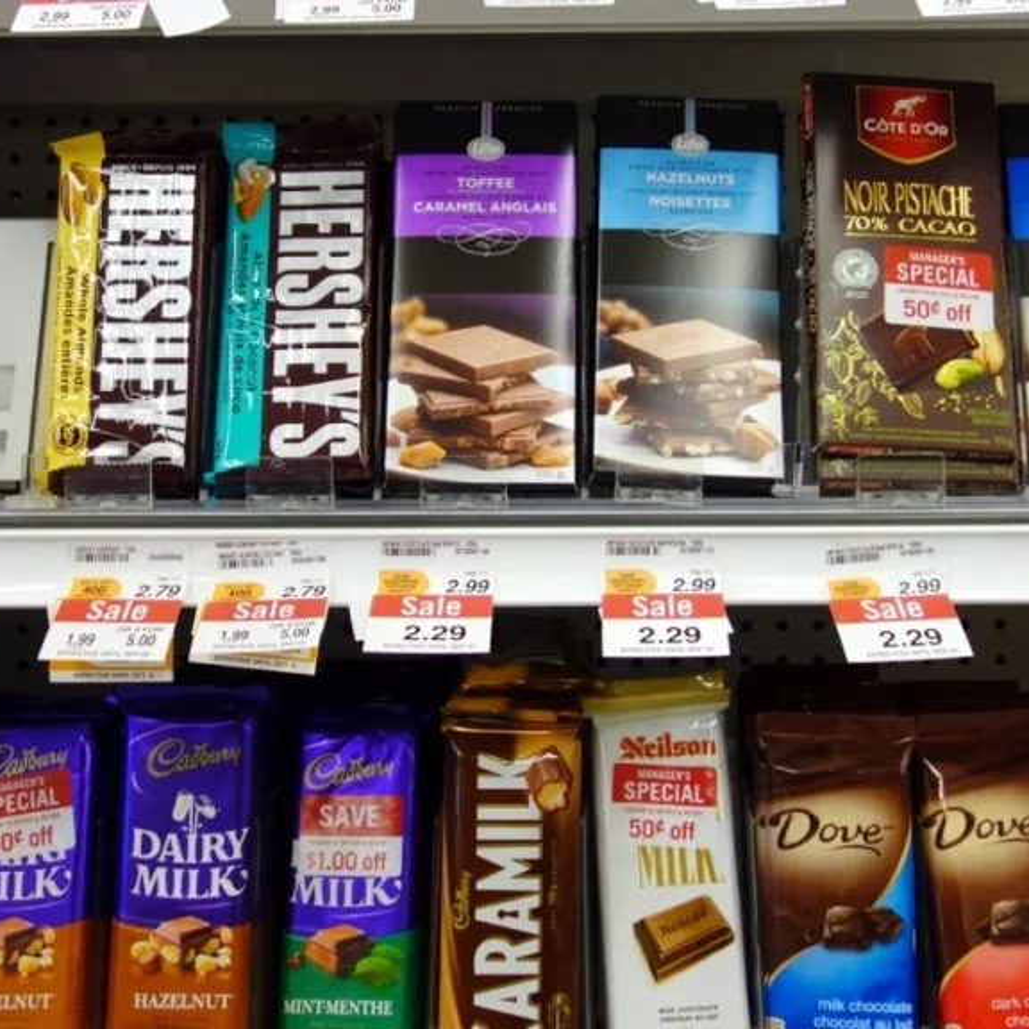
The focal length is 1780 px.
Could you tell me the width of the boxed chocolate bar seen at (x=906, y=281), in cm? -> That'd be about 8.8 cm.
Need to know how long the boxed chocolate bar seen at (x=906, y=281) is before moving on. Answer in cm. -> It's about 17.2 cm long.
